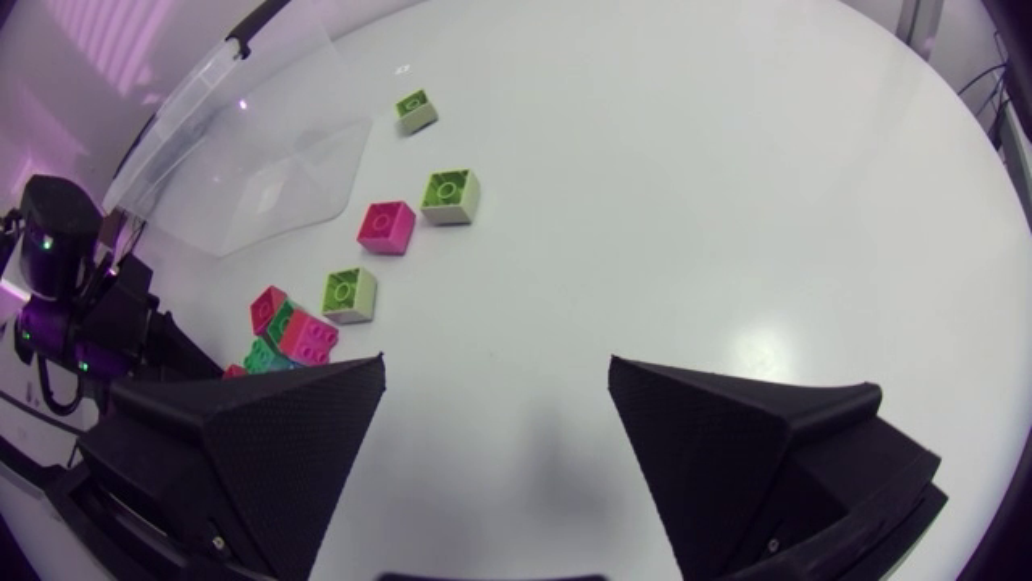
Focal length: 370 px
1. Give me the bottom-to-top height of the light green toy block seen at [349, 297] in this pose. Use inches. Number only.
1
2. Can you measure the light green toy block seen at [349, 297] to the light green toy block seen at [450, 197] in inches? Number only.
4
